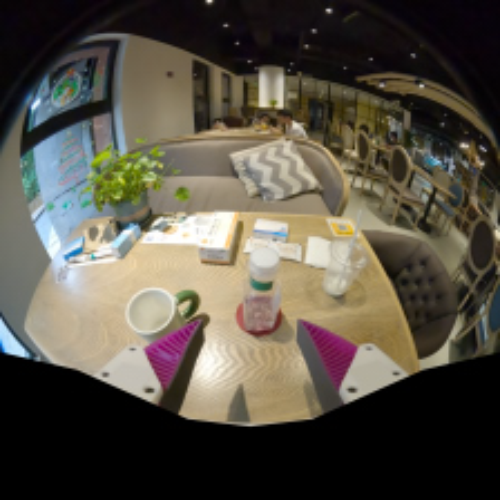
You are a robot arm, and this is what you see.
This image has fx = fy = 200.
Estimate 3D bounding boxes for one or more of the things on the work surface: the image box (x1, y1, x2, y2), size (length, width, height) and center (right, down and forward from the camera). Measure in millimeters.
clear plastic cup: [324, 239, 368, 297], [77, 70, 103], [189, 47, 376] mm

